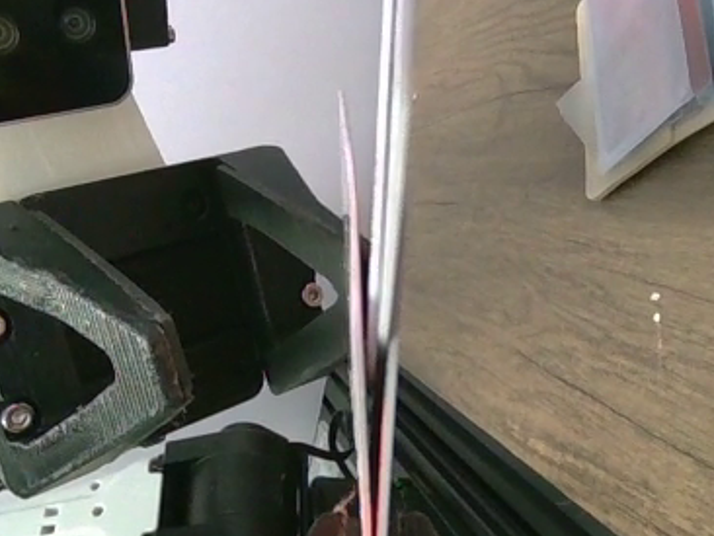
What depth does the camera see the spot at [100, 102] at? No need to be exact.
0.20 meters
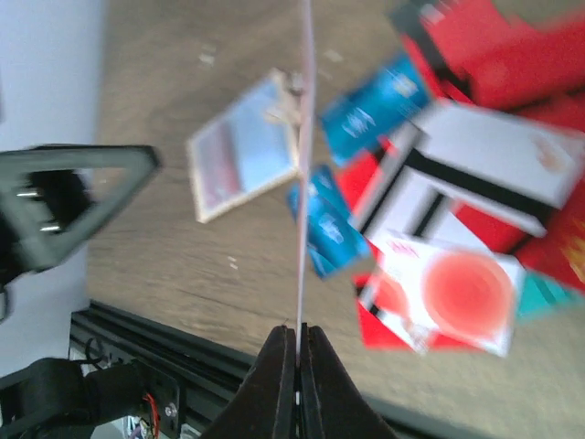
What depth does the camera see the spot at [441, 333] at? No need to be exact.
0.23 meters
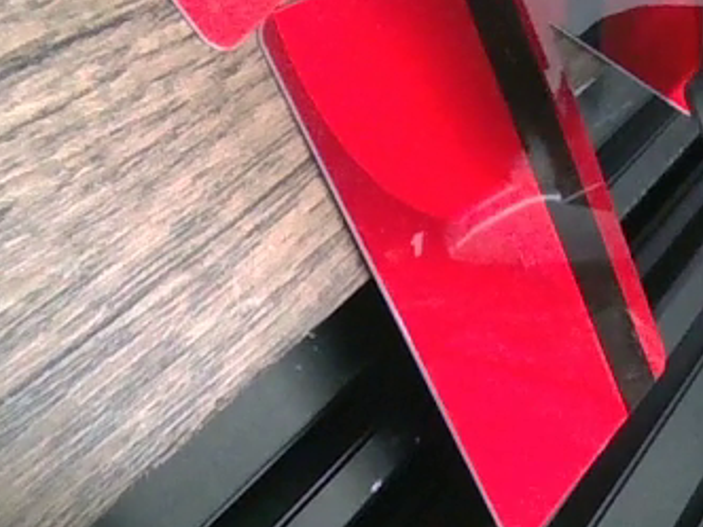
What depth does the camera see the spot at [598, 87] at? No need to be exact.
0.15 meters
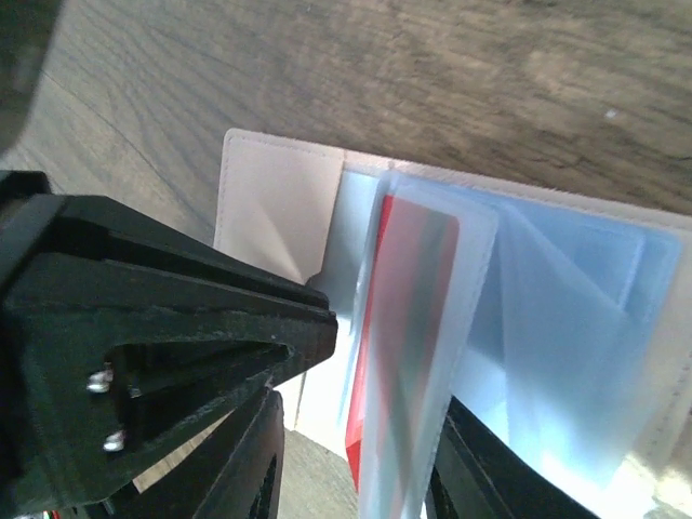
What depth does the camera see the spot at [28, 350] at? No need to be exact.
0.08 meters
